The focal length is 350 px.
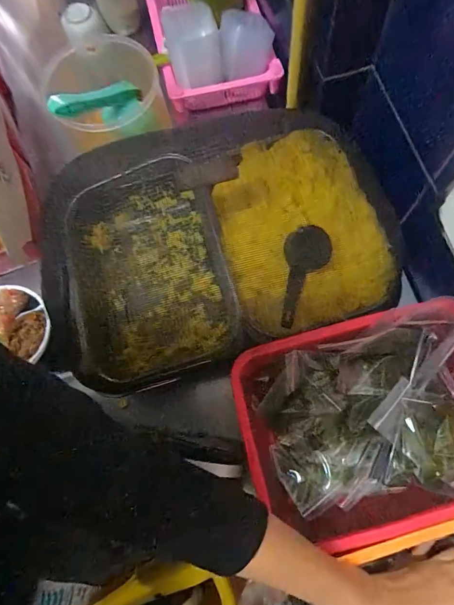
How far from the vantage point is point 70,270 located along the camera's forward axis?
525 mm

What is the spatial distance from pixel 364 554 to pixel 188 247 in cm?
43.4

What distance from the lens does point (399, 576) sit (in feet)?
1.048

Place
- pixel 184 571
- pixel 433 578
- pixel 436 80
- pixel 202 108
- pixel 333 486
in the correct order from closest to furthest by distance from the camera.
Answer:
pixel 433 578 < pixel 184 571 < pixel 333 486 < pixel 436 80 < pixel 202 108

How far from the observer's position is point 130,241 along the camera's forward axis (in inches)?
21.64

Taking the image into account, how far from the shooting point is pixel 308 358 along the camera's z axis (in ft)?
1.440

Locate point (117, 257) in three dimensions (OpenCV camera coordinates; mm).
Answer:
(-165, -68, 546)

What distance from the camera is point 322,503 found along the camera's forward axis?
41.0cm

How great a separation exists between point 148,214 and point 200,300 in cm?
16.6

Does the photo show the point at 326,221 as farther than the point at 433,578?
Yes

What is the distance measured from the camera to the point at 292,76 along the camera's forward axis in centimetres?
49.4

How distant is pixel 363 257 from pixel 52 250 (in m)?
0.436

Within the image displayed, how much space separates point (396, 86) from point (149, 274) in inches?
18.16

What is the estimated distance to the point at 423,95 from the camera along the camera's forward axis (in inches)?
19.67

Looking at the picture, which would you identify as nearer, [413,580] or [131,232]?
[413,580]

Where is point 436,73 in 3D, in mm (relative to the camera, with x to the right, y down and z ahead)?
(301, -328, 476)

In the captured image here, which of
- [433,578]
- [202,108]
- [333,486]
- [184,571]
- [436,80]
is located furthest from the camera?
[202,108]

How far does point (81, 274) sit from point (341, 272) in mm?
371

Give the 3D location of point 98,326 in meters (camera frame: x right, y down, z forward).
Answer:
(-0.180, 0.034, 0.507)

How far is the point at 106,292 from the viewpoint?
52.8 centimetres

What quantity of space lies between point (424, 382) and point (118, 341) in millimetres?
407

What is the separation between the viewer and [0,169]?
1.634ft

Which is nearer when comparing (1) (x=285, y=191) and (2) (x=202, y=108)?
(1) (x=285, y=191)
